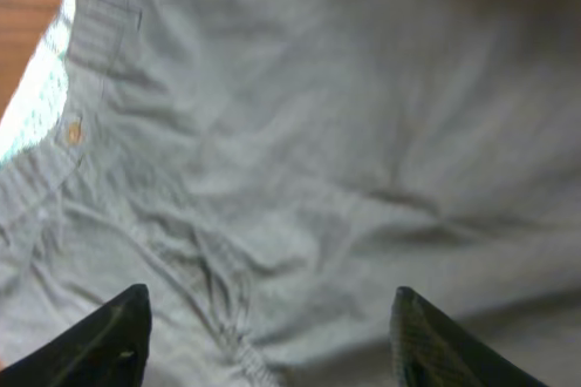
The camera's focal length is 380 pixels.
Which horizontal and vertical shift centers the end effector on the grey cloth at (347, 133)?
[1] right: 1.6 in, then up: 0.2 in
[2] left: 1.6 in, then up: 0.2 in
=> [1]
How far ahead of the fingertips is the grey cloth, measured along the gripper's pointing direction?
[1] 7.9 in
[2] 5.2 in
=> [2]
